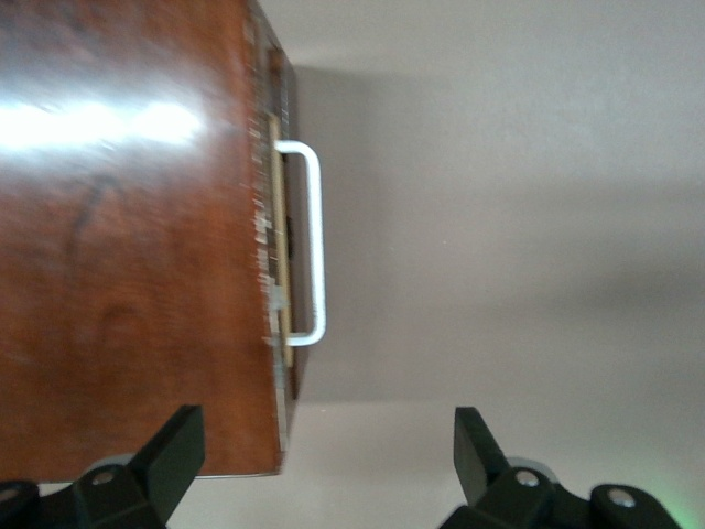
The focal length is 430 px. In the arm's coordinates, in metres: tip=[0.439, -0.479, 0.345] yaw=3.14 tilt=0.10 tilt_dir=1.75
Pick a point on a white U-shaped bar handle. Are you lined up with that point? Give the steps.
White U-shaped bar handle: pixel (288, 148)
Spot straight below the gripper: (341, 265)
Offset right in the picture: about -0.036 m
Offset up in the picture: about 0.123 m
Picture right, in the arm's axes = (cos(yaw), sin(yaw)) = (cos(3.14), sin(3.14)) = (-1.000, 0.002)
Picture up, in the arm's axes = (-sin(yaw), cos(yaw)) = (-0.002, -1.000)
Move = offset right * picture right + offset up * picture up = -0.036 * (-1.000, 0.002) + 0.123 * (-0.002, -1.000) = (0.036, -0.123) m
New position = tip + move = (0.439, -0.479) + (0.036, -0.123) = (0.475, -0.602) m
Distance to move = sqrt(0.036^2 + (-0.123)^2) = 0.128 m
Lined up (within 0.02 m)? 0.128 >= 0.02, so no
